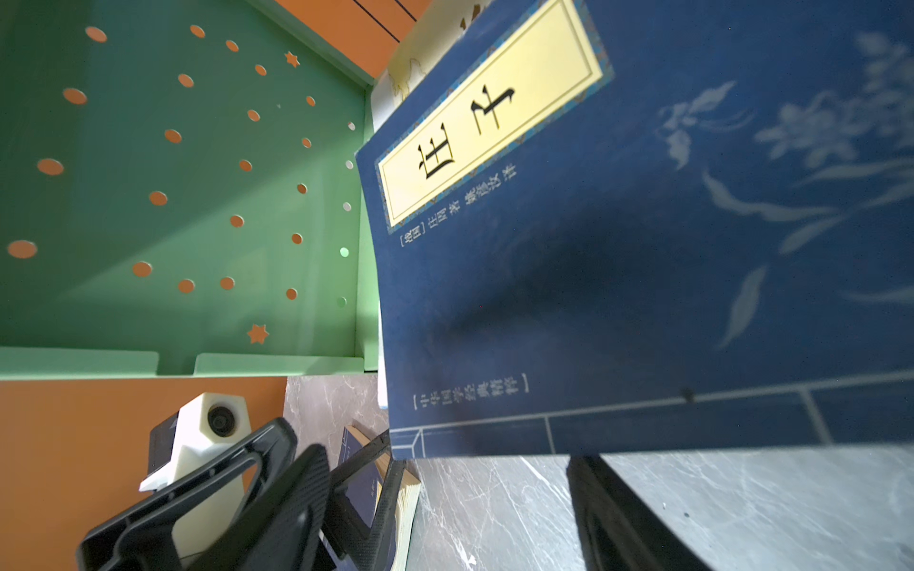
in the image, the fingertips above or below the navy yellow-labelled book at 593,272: below
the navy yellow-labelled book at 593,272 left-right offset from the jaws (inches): right by 1.5
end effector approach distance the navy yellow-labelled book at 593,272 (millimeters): 16
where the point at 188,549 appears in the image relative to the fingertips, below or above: below
